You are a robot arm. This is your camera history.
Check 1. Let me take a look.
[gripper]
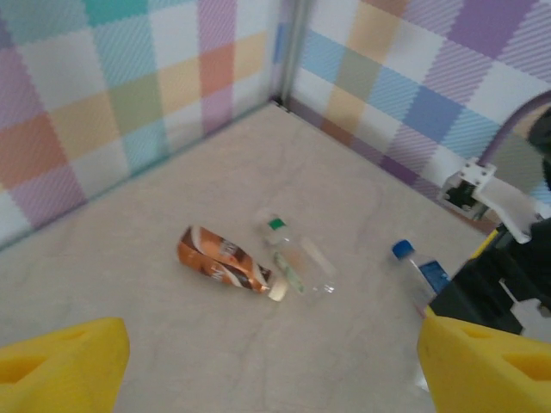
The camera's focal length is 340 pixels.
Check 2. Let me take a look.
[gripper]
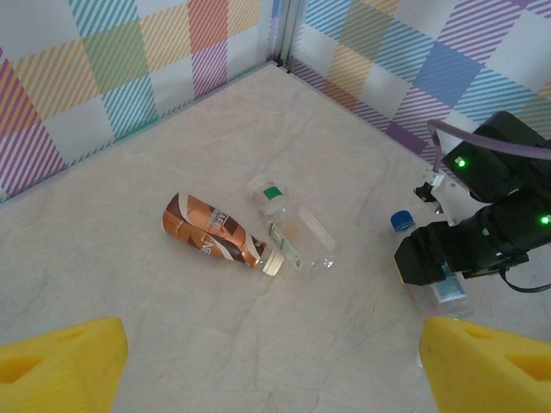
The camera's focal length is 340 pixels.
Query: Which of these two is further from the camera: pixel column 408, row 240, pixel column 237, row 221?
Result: pixel column 237, row 221
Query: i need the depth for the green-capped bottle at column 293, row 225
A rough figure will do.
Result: 0.47 metres
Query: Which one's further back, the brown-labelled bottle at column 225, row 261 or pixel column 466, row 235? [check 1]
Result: pixel column 466, row 235
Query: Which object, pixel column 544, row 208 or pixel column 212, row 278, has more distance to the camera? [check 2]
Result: pixel column 212, row 278
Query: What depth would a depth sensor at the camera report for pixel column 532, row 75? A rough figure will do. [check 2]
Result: 0.50 metres
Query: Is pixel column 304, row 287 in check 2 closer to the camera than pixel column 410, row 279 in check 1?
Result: yes
